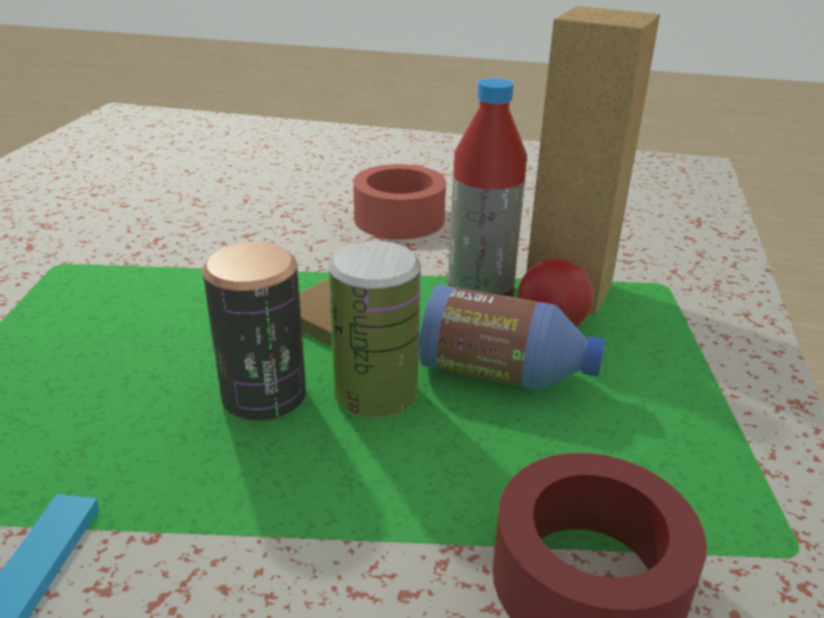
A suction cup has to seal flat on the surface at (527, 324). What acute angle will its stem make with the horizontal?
59°
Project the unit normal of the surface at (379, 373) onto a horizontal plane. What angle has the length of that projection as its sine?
90°
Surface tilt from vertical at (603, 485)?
0°
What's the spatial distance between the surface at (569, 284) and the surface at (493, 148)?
5 inches
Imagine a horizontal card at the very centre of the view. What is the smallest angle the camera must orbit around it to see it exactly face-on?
58°
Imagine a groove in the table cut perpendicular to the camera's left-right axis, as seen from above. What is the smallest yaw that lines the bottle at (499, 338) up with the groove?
72°
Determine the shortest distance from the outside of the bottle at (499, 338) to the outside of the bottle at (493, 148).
2 inches
